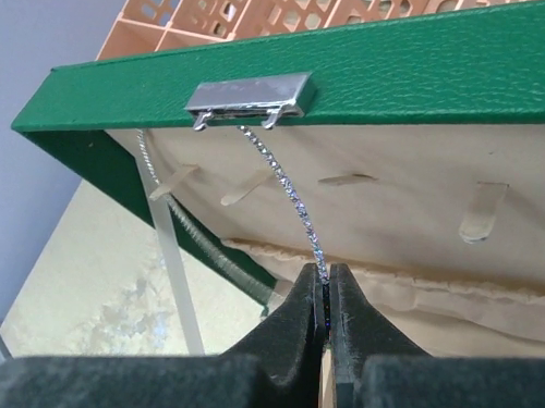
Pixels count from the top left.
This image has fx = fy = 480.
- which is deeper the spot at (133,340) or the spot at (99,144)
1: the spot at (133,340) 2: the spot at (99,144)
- 1
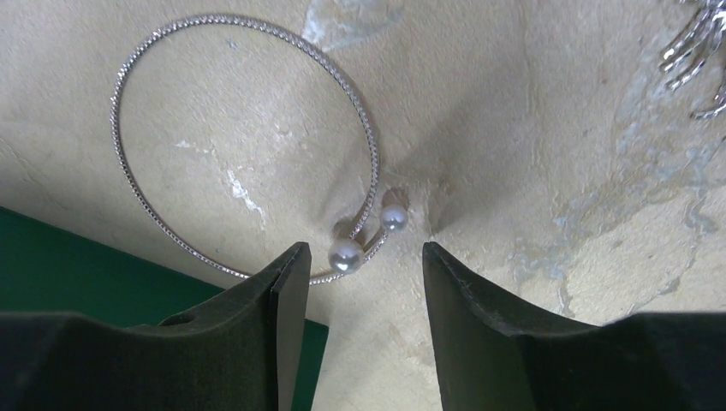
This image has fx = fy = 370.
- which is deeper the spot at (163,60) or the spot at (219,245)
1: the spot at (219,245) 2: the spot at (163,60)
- 1
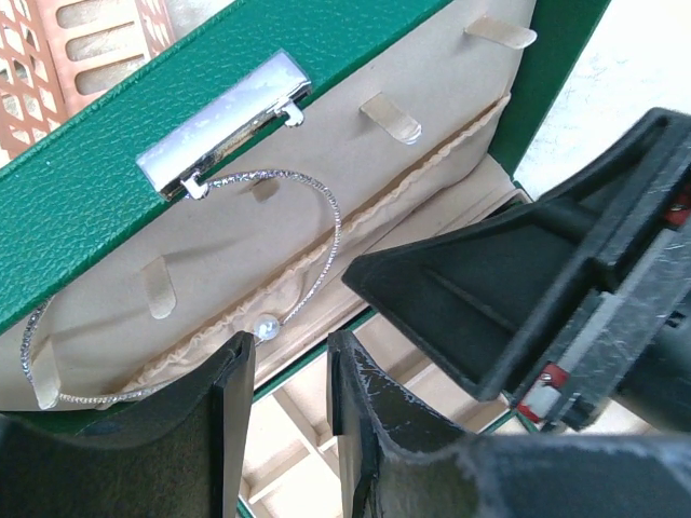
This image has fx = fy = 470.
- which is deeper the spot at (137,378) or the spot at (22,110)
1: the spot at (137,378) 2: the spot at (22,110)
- 2
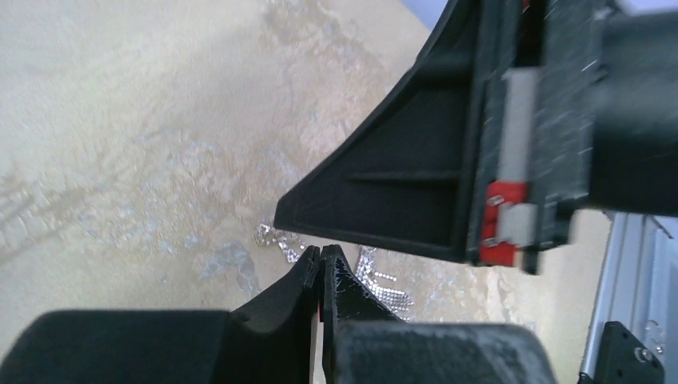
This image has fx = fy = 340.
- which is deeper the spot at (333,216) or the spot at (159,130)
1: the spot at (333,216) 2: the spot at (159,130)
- 2
